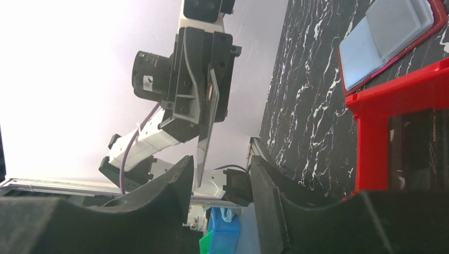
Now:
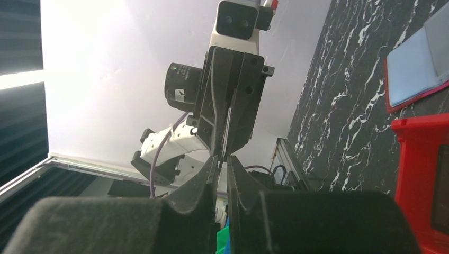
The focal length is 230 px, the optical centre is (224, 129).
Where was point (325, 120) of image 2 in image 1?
[292, 113]
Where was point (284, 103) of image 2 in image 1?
[254, 103]
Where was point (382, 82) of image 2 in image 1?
[337, 70]
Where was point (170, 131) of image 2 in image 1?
[138, 131]
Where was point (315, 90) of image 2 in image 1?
[281, 86]
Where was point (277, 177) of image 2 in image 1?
[252, 174]
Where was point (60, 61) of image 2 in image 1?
[13, 74]
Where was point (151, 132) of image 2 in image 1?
[118, 136]
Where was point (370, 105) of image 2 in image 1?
[330, 92]
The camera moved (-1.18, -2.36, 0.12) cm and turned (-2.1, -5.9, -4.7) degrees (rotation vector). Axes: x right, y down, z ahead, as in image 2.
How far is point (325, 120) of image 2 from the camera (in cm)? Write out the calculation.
Match in image 1: (292, 113)
Lens distortion: small
Without the rotation = (292, 113) rotated by (2.1, 5.9, 4.7) degrees = (320, 111)
Disparity in y = 111 - 120 = -9 px, too small to triangulate
Estimated depth ≈ 56.3 cm
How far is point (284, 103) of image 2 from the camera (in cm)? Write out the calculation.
Match in image 1: (254, 103)
Lens distortion: small
Without the rotation = (254, 103) rotated by (2.1, 5.9, 4.7) degrees = (281, 97)
Disparity in y = 97 - 103 = -6 px, too small to triangulate
Estimated depth ≈ 86.1 cm
